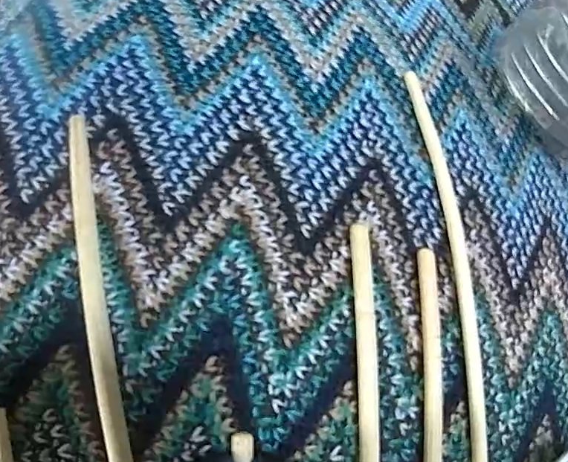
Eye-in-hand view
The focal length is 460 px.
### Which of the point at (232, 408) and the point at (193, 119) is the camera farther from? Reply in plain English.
The point at (193, 119) is the more distant one.

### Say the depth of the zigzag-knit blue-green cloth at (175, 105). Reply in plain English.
Roughly 5.6 inches.

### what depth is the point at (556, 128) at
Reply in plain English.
7.2 inches.

